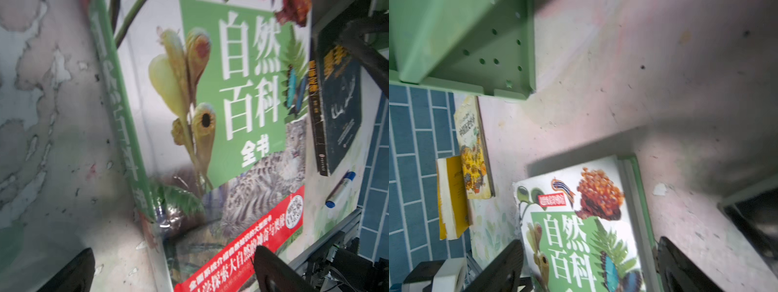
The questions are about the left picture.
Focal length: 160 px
the blue-capped marker near (340, 189) camera distance	34 centimetres
the blue-capped marker near (340, 189) offset left or right	Right 36 centimetres
